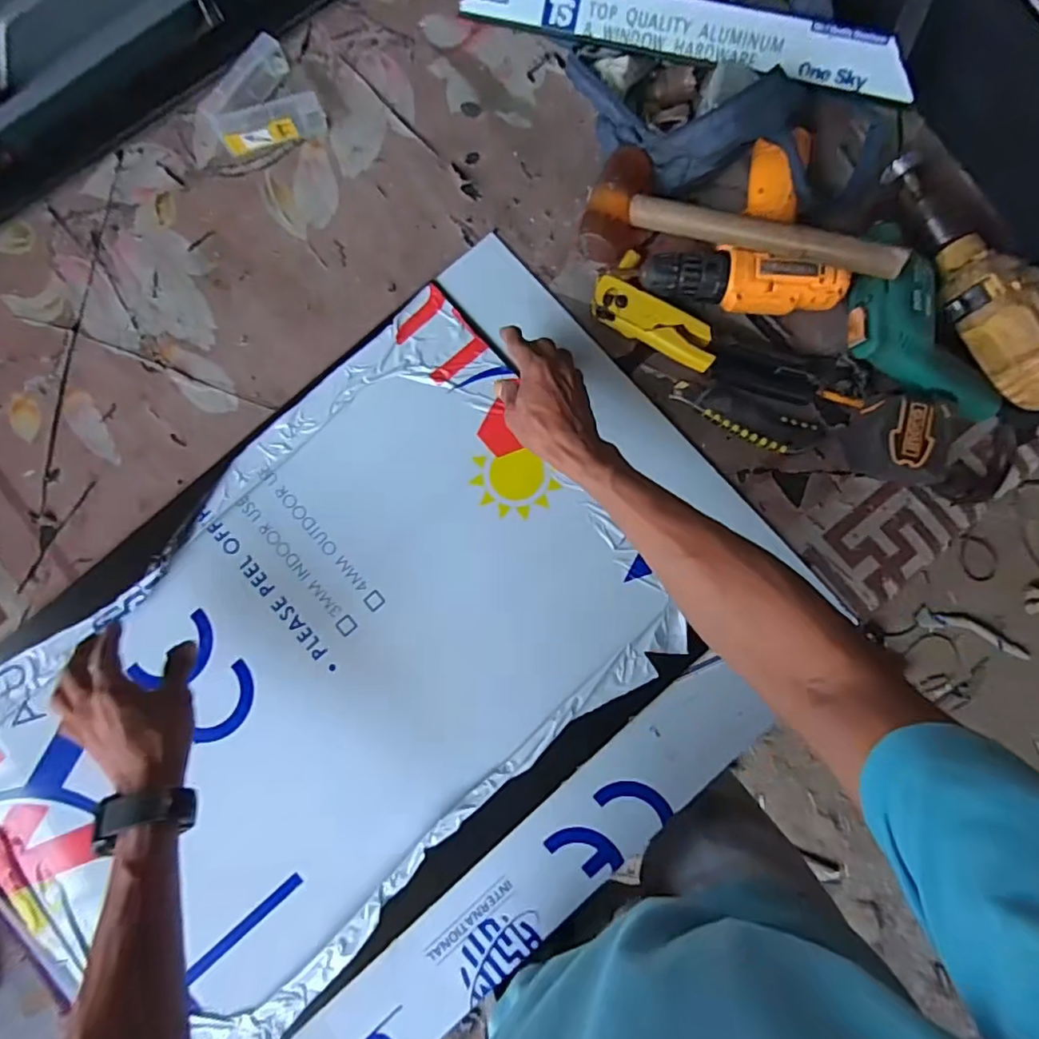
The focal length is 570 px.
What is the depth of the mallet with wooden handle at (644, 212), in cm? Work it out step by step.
Opposite edges: (580, 231), (910, 250)
Actual size ≈ 30.7 cm
Apparent size = √((910 − 580)² + (250 − 231)²) = 331 px
Depth = focal length × actual size ÷ apparent size = 570 × 30.7 ÷ 331 = 52.9 cm
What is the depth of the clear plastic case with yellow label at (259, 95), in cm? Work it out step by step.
Opposite edges: (195, 122), (327, 122)
Actual size ≈ 13.4 cm
Apparent size = 327 − 195 = 132 px
Depth = focal length × actual size ÷ apparent size = 570 × 13.4 ÷ 132 = 57.9 cm
